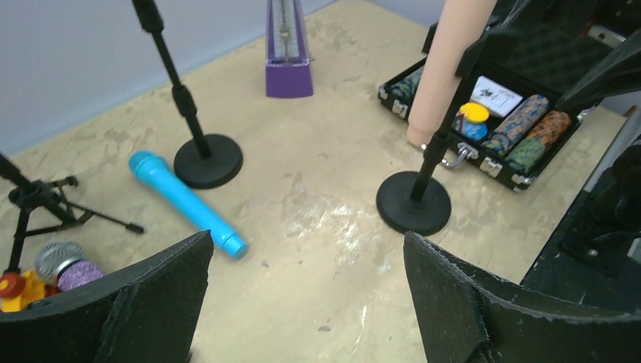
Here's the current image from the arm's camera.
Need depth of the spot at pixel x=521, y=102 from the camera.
Around 58.8 centimetres
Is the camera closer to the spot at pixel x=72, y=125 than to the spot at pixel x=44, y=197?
No
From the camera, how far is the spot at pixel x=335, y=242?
Around 45.2 centimetres
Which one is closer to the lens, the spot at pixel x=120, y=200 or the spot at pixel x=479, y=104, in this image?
The spot at pixel x=120, y=200
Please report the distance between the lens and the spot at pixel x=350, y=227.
Around 46.7 centimetres
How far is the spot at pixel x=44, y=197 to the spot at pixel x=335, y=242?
Around 36.5 centimetres
